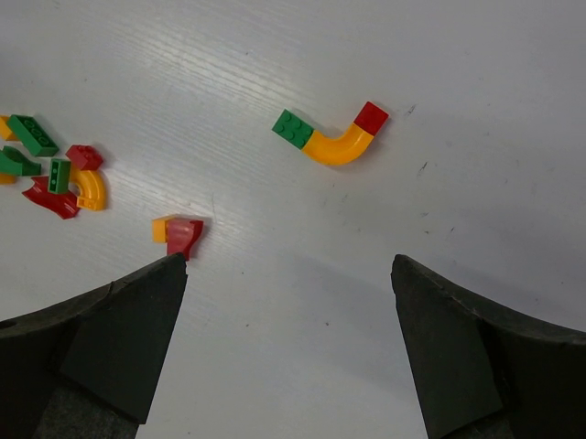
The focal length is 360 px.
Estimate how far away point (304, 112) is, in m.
0.232
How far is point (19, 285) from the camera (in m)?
0.290
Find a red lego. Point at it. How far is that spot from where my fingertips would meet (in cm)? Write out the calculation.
Where the fingertips would meet: at (287, 262), depth ≈ 14.9 cm
Red lego: at (84, 155), depth ≈ 24.8 cm
Ahead = object depth − fingertip depth = 24.8 − 14.9 = 9.9 cm
Right of the fingertips ≈ -14.5 cm
Down from the fingertips ≈ -6.1 cm
Total distance = √(ahead² + right² + down²) = √(9.9² + (-14.5)² + (-6.1)²) = 18.6 cm
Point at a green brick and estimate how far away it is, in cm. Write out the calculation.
Position in the image: (25, 127)
Edges: (22, 144), (41, 128)
Apparent span = √((41 − 22)² + (144 − 128)²) = 25 px
Physical span ≈ 1.8 cm
Distance from the camera = focal length × physical span ÷ apparent span = 360 × 1.8 ÷ 25 = 25.9 cm
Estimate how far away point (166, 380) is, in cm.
28.1
